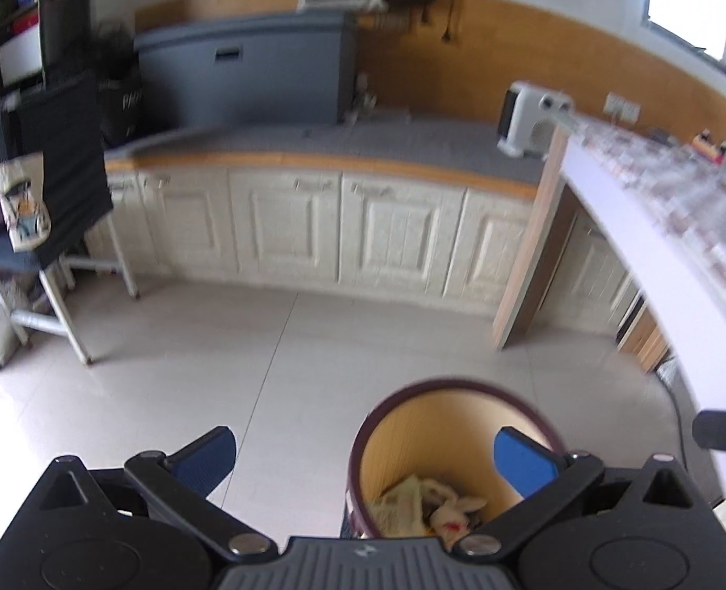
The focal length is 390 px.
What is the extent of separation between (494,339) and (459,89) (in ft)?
3.25

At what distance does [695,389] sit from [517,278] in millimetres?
830

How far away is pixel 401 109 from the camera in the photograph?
1433 millimetres

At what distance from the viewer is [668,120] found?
1.23 meters

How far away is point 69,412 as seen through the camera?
2.989 feet

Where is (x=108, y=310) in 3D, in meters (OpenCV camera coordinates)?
(-0.973, 0.032, 1.267)

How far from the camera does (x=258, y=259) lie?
1324 mm

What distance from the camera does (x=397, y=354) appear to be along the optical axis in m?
1.18

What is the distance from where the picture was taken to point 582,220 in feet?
3.41

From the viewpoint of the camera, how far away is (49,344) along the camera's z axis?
3.637 ft

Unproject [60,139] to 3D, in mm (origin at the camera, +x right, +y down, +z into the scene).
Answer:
(-810, -449, 757)

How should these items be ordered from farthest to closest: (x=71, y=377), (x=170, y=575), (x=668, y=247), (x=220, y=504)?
(x=71, y=377), (x=220, y=504), (x=668, y=247), (x=170, y=575)

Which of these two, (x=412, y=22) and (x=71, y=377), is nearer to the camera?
(x=71, y=377)

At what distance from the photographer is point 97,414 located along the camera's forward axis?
0.92 meters

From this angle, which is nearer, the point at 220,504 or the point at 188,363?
the point at 220,504

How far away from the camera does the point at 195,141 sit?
44.13 inches

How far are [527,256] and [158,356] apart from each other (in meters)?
1.17

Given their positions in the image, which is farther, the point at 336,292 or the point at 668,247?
the point at 336,292

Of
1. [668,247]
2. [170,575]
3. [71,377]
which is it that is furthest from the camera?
[71,377]

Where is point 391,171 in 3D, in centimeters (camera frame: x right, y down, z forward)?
(7.8, -34.3, 104.0)

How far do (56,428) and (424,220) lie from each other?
51.04 inches

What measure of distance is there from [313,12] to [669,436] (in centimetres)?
178.1

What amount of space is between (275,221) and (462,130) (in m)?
0.73
